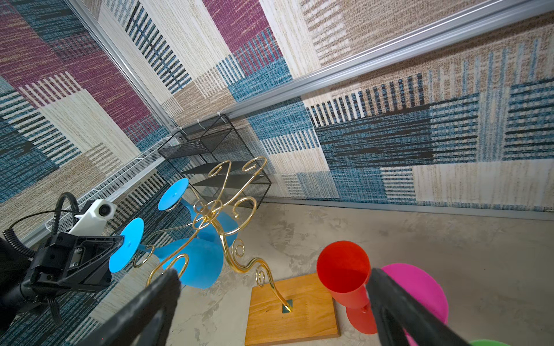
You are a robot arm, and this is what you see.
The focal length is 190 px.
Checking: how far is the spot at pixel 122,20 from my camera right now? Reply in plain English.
Looking through the camera, the spot at pixel 122,20 is about 606mm away.

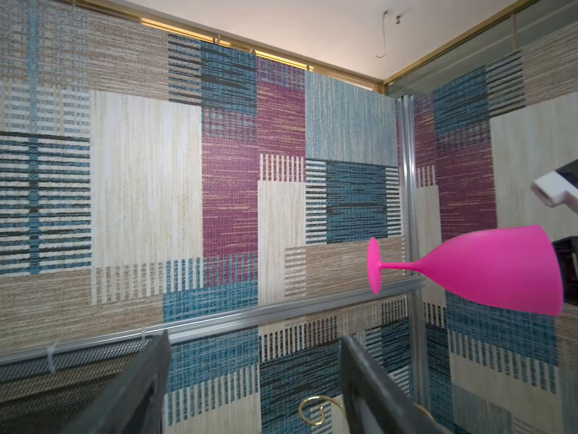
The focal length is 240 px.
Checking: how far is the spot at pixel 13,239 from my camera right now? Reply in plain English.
Looking through the camera, the spot at pixel 13,239 is about 332mm away.

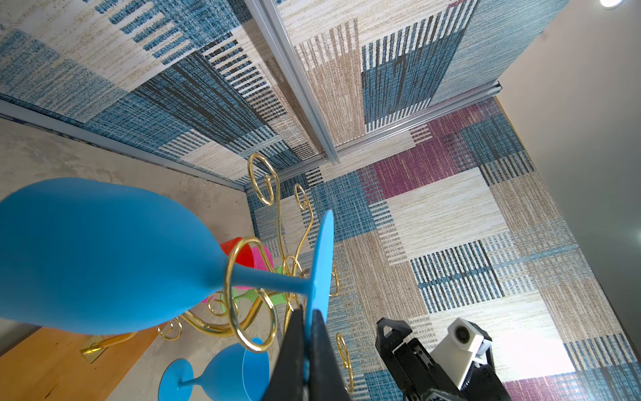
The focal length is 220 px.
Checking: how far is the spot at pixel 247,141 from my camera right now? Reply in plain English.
Looking through the camera, the spot at pixel 247,141 is about 627mm away.

